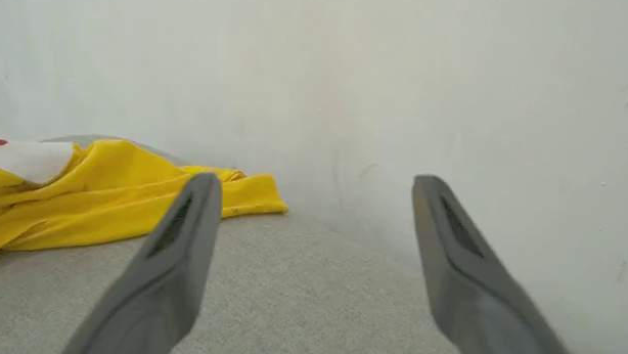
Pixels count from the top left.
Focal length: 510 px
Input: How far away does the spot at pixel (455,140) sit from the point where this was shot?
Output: 40.9 cm from the camera.
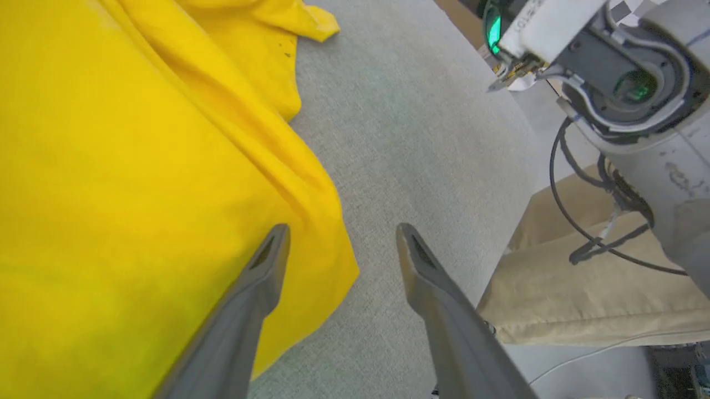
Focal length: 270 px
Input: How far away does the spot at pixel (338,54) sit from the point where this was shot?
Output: 23.2 cm from the camera.
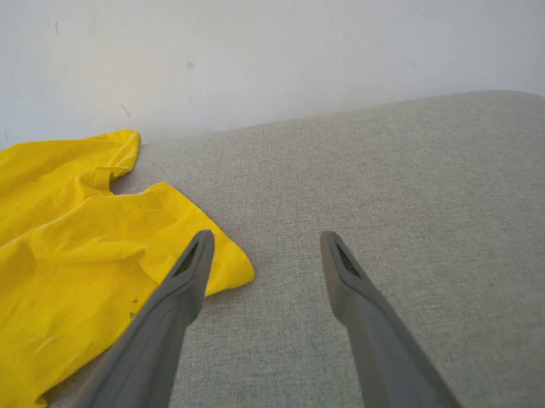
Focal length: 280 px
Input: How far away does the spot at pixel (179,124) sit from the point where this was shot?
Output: 45.1 cm from the camera.
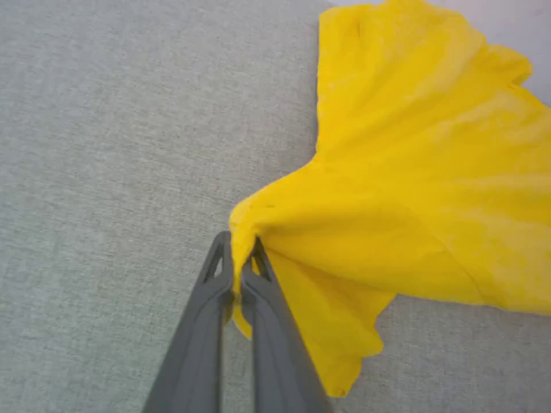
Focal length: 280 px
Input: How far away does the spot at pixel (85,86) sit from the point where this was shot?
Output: 15.7 cm from the camera.
